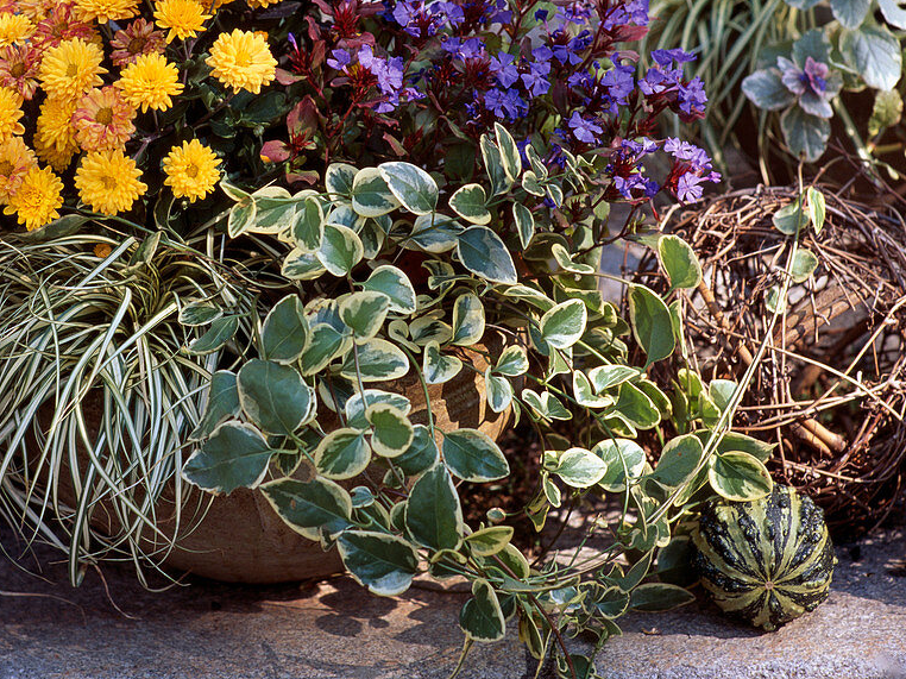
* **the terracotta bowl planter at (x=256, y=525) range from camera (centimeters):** 97.9
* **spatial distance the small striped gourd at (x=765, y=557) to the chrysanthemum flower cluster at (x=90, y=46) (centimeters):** 48.8
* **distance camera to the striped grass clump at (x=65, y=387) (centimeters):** 94.4
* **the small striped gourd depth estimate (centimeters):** 98.8
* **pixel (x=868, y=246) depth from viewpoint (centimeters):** 109.5
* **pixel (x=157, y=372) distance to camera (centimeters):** 95.6
